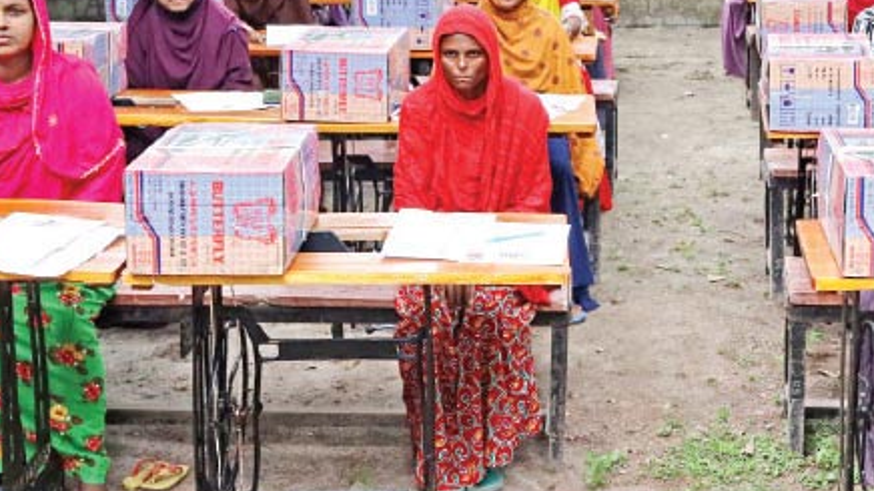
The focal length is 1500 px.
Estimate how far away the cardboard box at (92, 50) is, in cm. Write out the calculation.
Opposite edges: (52, 41), (123, 41)
Actual size ≈ 27.6 cm
Size in the image = 123 − 52 = 71 px
Depth = focal length × actual size / size in the image = 1500 × 27.6 / 71 = 583.1 cm
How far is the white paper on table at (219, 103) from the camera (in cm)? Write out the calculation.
Opposite edges: (177, 102), (264, 100)
Actual size ≈ 34.1 cm
Size in the image = √((264 − 177)² + (102 − 100)²) = 87 px
Depth = focal length × actual size / size in the image = 1500 × 34.1 / 87 = 587.9 cm
